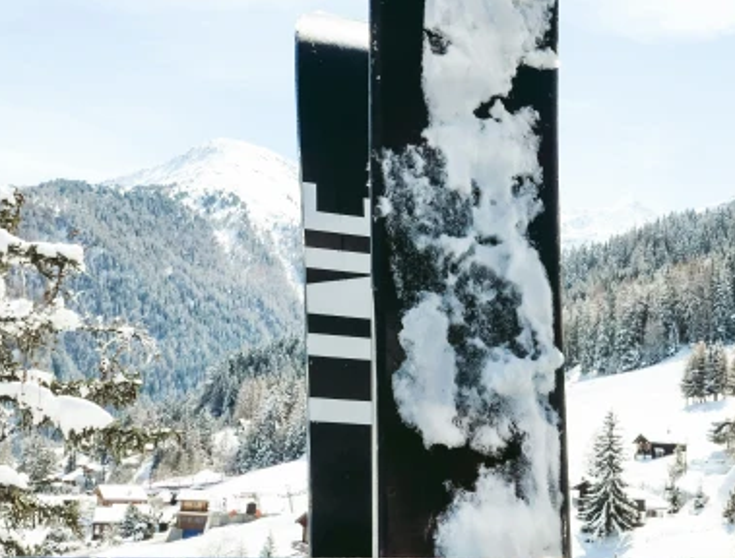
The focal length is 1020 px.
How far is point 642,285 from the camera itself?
1066 cm

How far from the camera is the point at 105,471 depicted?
27.6 ft

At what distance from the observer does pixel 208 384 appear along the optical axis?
35.9 feet

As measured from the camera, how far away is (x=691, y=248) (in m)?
11.5

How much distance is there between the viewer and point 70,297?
9.15 metres

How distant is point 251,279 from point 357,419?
8.56 metres

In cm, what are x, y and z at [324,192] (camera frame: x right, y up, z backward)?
(-10, 22, -257)

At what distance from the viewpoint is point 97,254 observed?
9915 millimetres

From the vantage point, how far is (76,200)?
1034 centimetres

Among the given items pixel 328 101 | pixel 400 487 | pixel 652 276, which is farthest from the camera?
pixel 652 276

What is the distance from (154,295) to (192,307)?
0.54m

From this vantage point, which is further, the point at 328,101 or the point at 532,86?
the point at 328,101

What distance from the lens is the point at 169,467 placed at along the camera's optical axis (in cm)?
958

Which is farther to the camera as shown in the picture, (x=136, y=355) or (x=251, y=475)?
(x=251, y=475)

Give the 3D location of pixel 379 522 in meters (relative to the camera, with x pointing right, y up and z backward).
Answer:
(0.02, -0.38, -1.60)

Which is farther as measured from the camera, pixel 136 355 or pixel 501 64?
pixel 136 355

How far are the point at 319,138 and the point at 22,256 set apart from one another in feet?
17.2

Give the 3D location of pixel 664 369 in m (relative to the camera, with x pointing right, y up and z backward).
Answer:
(3.70, -1.12, -12.56)

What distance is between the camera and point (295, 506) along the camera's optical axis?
1239 centimetres

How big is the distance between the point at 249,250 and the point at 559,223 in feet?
30.5

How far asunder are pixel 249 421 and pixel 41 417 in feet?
12.9

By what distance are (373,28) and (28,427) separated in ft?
19.9

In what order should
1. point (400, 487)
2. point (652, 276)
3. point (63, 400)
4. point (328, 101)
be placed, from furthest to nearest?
point (652, 276)
point (63, 400)
point (328, 101)
point (400, 487)
